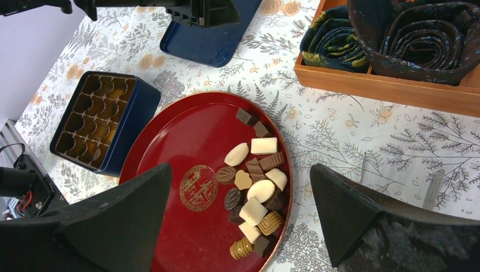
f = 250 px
### How far must the fingertips go to be at the chocolate @ (235, 195), in centimetres?
19.1

### If I'm looking through this camera, how far away is the red plate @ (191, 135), in centimetres?
41.3

### What's the distance from the claw tips to the wooden divided tray @ (455, 99), in centimetres?
24.5

### Give me the side offset to the red plate, measured from the fingertips. Answer in centimetres.
left 8.6

